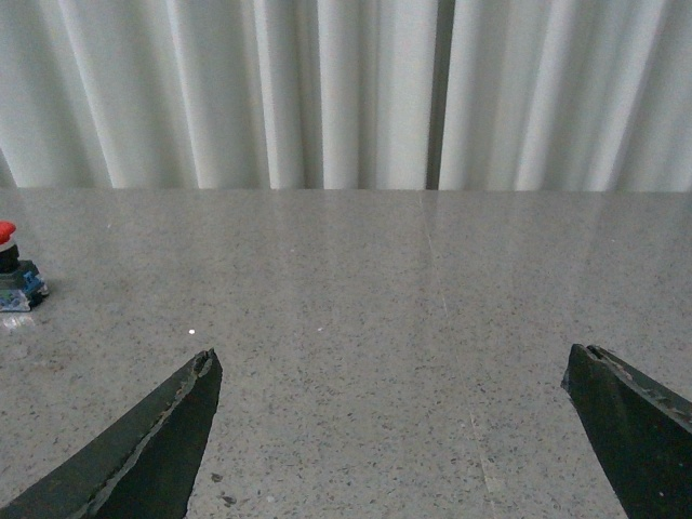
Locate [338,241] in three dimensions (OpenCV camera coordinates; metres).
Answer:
(-0.009, -0.027, 0.512)

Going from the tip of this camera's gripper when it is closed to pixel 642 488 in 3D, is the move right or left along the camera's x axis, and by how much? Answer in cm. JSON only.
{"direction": "right", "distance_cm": 4.7}

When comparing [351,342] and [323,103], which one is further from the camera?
[323,103]

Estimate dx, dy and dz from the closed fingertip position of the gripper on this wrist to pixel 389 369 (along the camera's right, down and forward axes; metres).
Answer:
(0.025, 0.057, 0.227)

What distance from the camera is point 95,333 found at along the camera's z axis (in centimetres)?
36.4

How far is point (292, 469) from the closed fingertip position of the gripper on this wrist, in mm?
189

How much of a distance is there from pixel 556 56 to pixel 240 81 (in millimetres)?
449

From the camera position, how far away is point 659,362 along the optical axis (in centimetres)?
33.2

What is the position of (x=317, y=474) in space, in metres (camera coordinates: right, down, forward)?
(-0.017, 0.124, 0.253)

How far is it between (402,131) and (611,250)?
32.1 centimetres

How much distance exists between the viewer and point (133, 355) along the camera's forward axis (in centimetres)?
34.0

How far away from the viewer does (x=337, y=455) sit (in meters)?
0.26

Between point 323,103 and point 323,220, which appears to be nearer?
point 323,220

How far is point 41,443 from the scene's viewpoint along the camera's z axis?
0.886ft

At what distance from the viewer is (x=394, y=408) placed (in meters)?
0.29

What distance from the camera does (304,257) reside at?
1.567ft

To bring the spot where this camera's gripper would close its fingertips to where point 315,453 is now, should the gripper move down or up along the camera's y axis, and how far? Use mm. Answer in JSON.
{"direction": "down", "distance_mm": 94}

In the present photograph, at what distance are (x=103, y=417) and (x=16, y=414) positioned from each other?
2.39 inches

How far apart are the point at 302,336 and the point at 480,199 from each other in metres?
0.39

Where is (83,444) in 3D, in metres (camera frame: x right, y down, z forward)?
(-0.166, 0.114, 0.269)

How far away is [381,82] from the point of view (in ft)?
2.06

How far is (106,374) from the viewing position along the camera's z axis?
321 mm

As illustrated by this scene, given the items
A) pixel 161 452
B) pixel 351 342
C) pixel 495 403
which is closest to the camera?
pixel 161 452

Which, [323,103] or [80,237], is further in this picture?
[323,103]

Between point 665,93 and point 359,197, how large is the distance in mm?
462

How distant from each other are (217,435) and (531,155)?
0.59 m

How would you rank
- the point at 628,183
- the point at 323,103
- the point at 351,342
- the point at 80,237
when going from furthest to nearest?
the point at 628,183 → the point at 323,103 → the point at 80,237 → the point at 351,342
